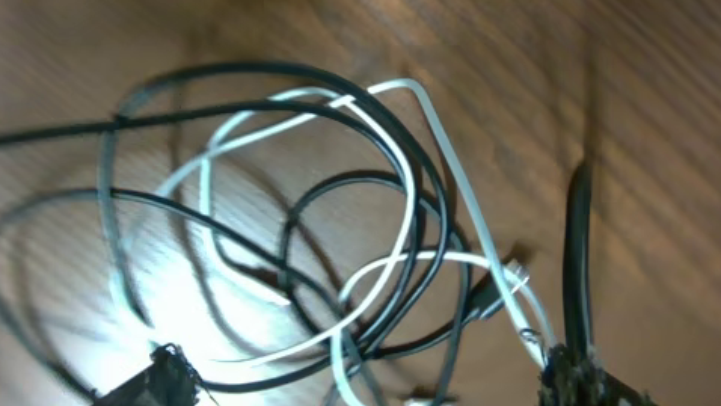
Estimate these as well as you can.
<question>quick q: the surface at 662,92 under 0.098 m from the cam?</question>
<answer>No</answer>
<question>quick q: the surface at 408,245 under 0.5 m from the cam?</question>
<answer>Yes</answer>
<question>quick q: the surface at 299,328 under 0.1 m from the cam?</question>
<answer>No</answer>
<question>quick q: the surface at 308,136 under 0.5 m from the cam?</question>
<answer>Yes</answer>
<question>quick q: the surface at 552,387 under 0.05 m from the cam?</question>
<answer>No</answer>
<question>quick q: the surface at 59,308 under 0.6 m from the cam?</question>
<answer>Yes</answer>
